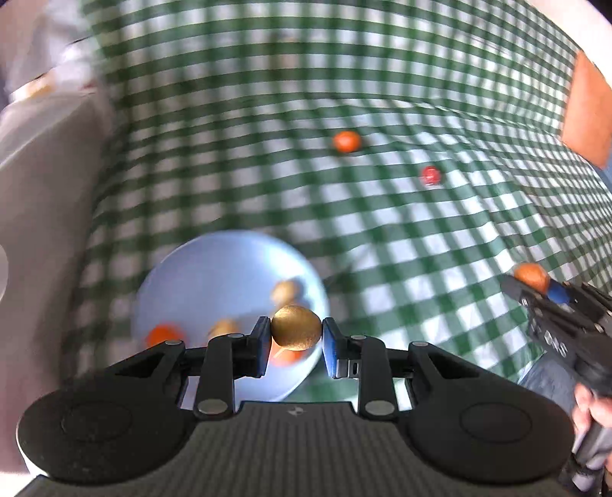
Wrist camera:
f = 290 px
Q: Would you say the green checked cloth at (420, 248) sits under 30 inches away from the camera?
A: Yes.
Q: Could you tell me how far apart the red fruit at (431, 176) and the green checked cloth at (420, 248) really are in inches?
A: 5.5
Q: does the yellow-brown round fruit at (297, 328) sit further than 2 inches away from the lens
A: Yes.
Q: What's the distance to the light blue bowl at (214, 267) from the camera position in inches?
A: 12.1
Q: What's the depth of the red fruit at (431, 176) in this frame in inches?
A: 16.1
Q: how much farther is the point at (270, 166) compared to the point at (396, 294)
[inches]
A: 3.6
